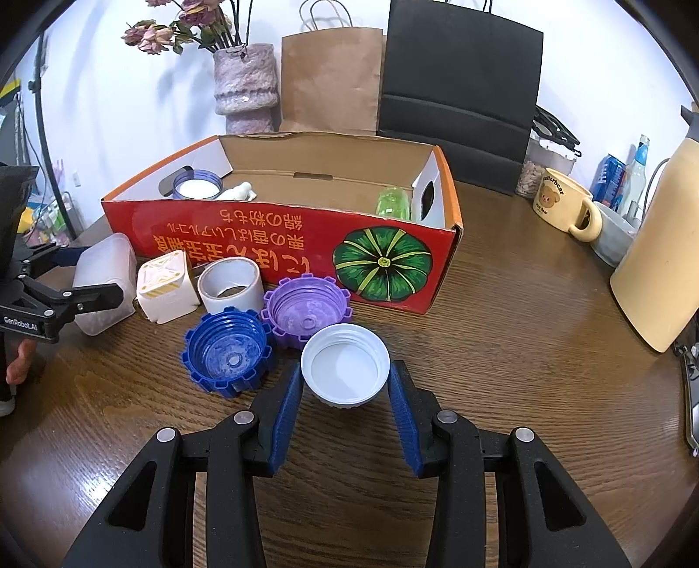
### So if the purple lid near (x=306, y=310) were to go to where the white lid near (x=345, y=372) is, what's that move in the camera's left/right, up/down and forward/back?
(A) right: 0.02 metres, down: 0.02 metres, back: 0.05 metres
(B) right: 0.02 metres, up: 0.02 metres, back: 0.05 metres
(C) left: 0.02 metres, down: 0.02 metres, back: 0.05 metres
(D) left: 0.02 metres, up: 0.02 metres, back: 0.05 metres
A

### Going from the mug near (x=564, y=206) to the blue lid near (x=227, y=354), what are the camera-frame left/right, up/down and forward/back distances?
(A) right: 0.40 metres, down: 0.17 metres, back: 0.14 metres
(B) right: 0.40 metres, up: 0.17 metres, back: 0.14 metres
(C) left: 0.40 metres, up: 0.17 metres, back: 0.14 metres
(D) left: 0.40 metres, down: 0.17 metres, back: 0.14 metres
D

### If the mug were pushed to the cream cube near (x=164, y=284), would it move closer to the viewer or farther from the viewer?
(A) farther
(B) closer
B

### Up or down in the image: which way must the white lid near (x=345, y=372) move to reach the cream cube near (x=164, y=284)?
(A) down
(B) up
B

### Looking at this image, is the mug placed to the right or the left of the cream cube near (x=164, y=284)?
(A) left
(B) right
B

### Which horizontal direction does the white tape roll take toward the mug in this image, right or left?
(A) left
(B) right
B

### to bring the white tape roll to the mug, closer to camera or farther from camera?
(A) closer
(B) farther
B

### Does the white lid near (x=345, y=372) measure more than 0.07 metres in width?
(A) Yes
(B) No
B

